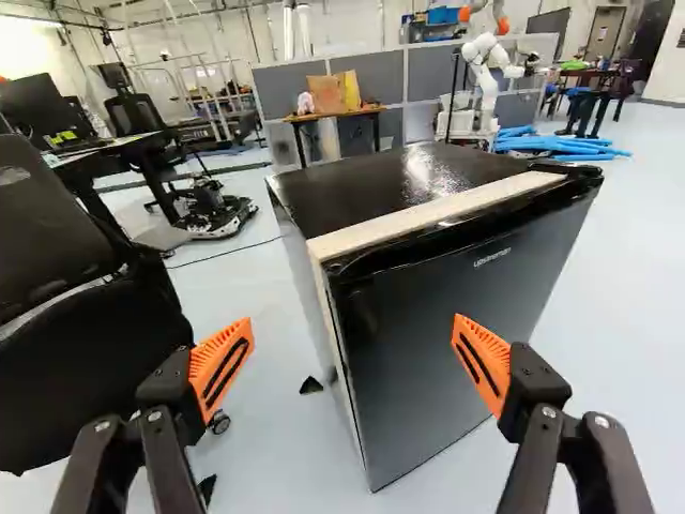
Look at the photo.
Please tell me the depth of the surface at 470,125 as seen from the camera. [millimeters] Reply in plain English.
Along the camera's viewing axis, the surface at 470,125 is 2446 mm out.
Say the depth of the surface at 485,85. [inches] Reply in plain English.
Relative to the camera, the surface at 485,85 sits at a depth of 87.7 in.
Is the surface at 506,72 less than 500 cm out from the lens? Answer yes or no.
Yes
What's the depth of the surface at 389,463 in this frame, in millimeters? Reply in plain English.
The camera is separated from the surface at 389,463 by 618 mm.
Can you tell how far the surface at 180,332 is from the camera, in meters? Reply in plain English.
In this image, the depth of the surface at 180,332 is roughly 0.641 m.
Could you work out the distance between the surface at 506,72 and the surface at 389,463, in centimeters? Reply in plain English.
Between the surface at 506,72 and the surface at 389,463, the distance is 292.4 cm.
